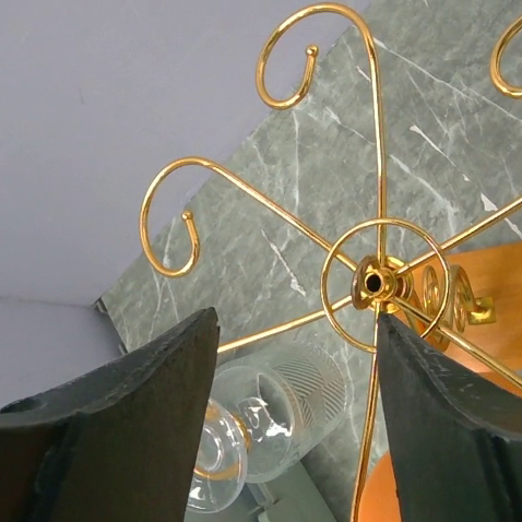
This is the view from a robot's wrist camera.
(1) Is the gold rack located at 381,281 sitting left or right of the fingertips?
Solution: right
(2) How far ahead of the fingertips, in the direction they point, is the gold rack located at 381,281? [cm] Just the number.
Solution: 3.4
